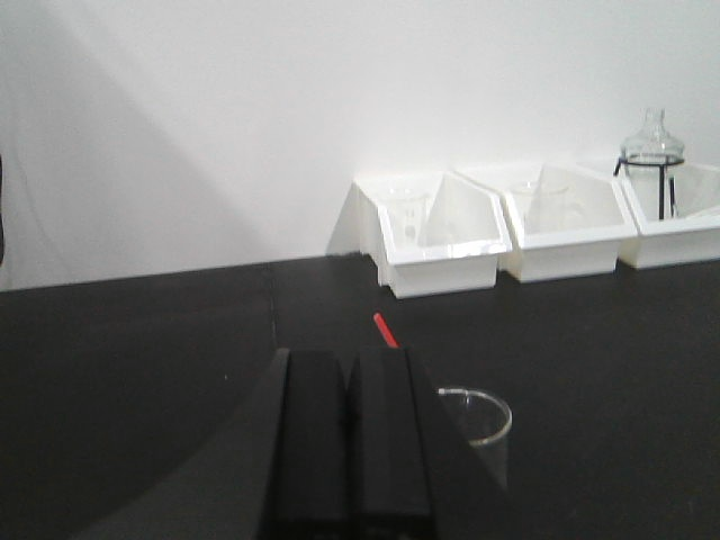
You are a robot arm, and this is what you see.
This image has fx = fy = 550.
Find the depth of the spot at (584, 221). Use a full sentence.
The camera is separated from the spot at (584, 221) by 75.0 centimetres.
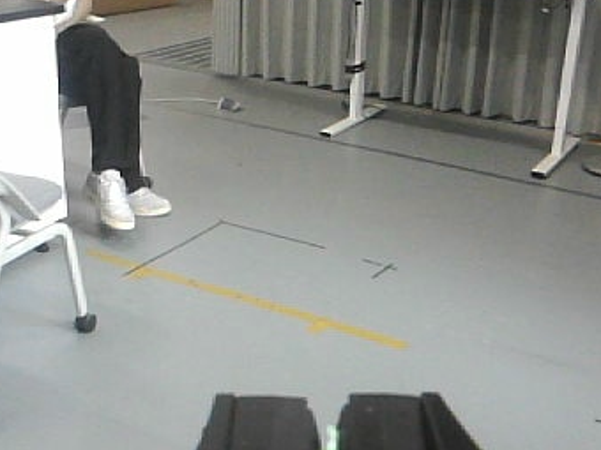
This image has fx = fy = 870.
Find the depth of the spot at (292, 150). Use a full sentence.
The camera is separated from the spot at (292, 150) by 382.9 centimetres.
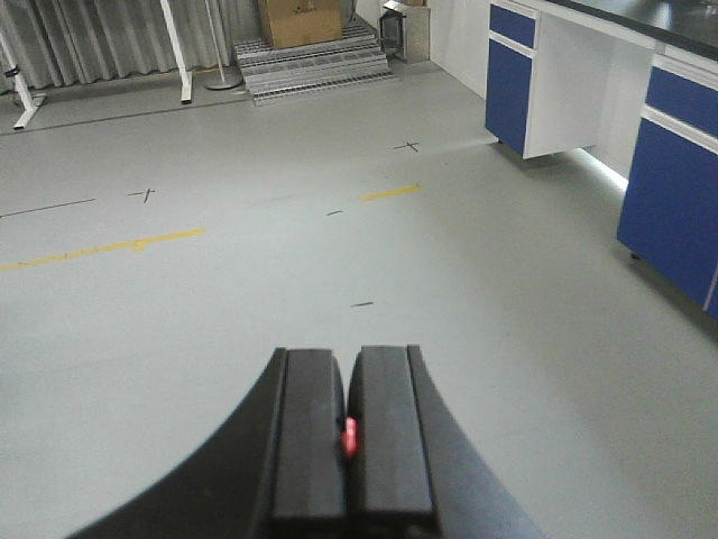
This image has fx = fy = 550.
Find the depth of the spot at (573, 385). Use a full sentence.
The camera is separated from the spot at (573, 385) by 140.3 centimetres.
